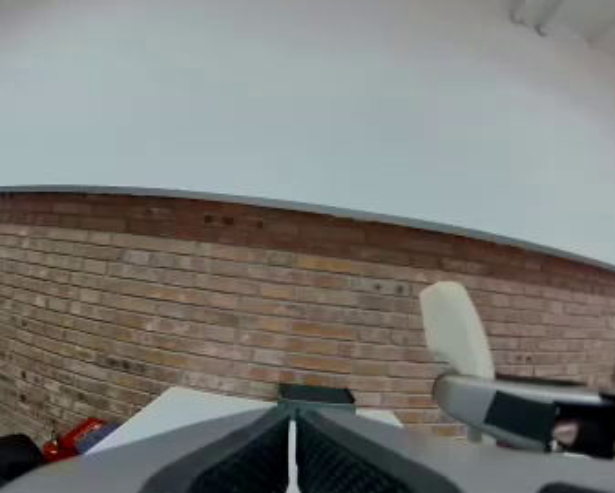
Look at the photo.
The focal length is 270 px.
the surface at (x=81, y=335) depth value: 87 cm.
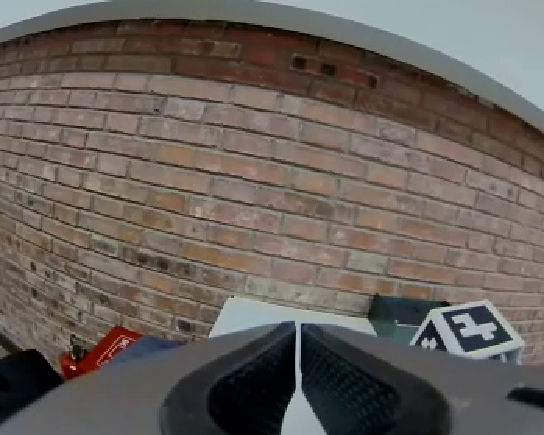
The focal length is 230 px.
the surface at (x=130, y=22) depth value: 54 cm.
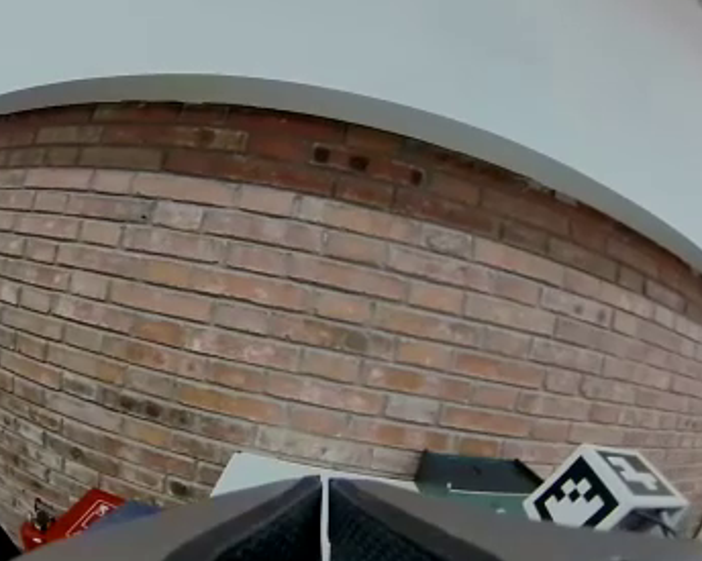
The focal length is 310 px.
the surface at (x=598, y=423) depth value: 64 cm.
